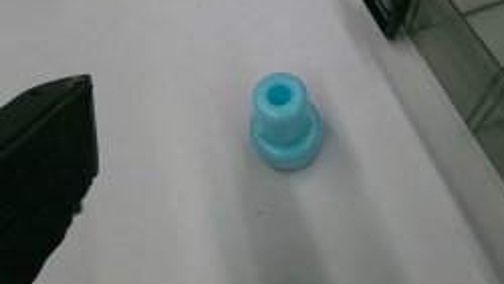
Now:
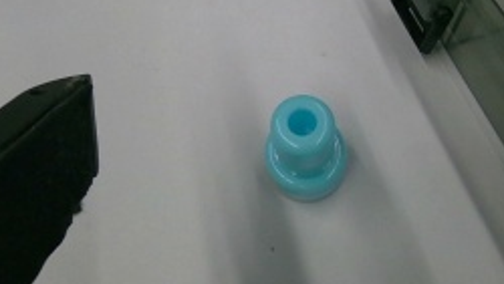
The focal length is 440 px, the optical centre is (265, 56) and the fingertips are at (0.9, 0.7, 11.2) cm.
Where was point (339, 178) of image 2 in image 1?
[317, 148]
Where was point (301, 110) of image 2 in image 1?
[278, 85]
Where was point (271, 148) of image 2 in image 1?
[254, 122]
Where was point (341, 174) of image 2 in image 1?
[318, 144]
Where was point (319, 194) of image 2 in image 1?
[299, 162]
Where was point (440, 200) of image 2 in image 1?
[407, 165]
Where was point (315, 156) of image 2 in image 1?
[292, 124]
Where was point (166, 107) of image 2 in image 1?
[161, 98]
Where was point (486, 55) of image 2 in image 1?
[444, 39]
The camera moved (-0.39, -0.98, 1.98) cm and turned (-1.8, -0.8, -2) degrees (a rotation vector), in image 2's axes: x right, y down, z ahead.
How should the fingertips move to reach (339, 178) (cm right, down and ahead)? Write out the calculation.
In image 1: (317, 148)
Lens distortion: small
Without the rotation = (317, 148) rotated by (1.8, 0.8, 2) degrees = (320, 136)
Shift in y = 136 - 178 = -42 px
Pixels from centre = 136 - 56 = 80 px
Depth = (focal length * move down - pixels from centre * move ahead) / shift = (440 * (-0.98) - 80 * 1.98) / (-42) = (-431.2 - 158.4) / (-42) = -589.6 / (-42) = 14.0 cm
Right of the camera = (x - centre x) * depth / focal length = (339 - 265) * 14.0 / 440 = 2.4 cm
Down from the camera = (y - centre y) * depth / focal length = (178 - 56) * 14.0 / 440 = 3.9 cm
Offset = (right, down, depth) - fingertips = (2.4, 3.9, 14.0) - (0.9, 0.7, 11.2) = (1.5, 3.2, 2.8) cm
Between the fingers? no
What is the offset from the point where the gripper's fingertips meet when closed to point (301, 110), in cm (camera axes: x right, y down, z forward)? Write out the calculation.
In image 1: (278, 85)
Lens distortion: small
Without the rotation = (278, 85) rotated by (1.8, 0.8, 2) degrees = (283, 72)
Shift in y = 72 - 110 = -38 px
Pixels from centre = 72 - 56 = 16 px
Depth = (focal length * move down - pixels from centre * move ahead) / shift = (440 * (-0.98) - 16 * 1.98) / (-38) = (-431.2 - 31.68) / (-38) = -462.88 / (-38) = 12.2 cm
Right of the camera = (x - centre x) * depth / focal length = (301 - 265) * 12.2 / 440 = 1.0 cm
Down from the camera = (y - centre y) * depth / focal length = (110 - 56) * 12.2 / 440 = 1.5 cm
Offset = (right, down, depth) - fingertips = (1.0, 1.5, 12.2) - (0.9, 0.7, 11.2) = (0.1, 0.8, 1.0) cm
Between the fingers? maybe
